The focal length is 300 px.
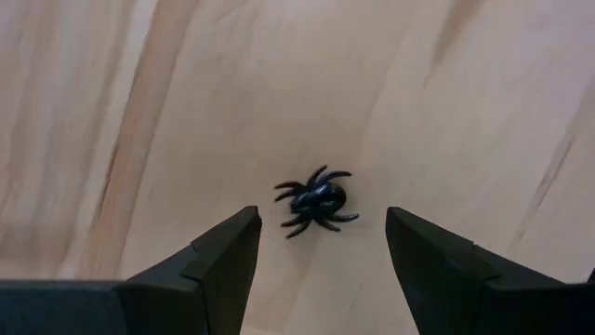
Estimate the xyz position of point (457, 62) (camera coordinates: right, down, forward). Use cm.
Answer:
(6.6, -4.5, 12.5)

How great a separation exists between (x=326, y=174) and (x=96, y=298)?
98 mm

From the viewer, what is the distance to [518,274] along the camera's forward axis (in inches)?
2.40

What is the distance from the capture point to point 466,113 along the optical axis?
0.130 metres

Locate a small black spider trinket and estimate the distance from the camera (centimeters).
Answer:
[316,200], 12.4 centimeters

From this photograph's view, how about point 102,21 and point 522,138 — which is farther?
point 522,138

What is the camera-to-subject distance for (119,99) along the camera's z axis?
109 millimetres

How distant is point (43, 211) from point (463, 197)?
173mm

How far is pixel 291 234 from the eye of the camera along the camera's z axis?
0.127 m

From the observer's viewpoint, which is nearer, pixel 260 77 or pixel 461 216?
pixel 260 77

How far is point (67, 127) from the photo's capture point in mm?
108

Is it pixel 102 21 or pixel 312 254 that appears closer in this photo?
pixel 102 21

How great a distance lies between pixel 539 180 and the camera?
14.2 centimetres

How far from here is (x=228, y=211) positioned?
0.122 meters

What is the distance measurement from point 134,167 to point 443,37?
0.437ft

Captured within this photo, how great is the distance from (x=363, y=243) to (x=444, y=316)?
0.202 feet

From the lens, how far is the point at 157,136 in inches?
4.44

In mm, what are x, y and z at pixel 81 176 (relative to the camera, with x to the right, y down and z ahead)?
(-81, 2, 111)
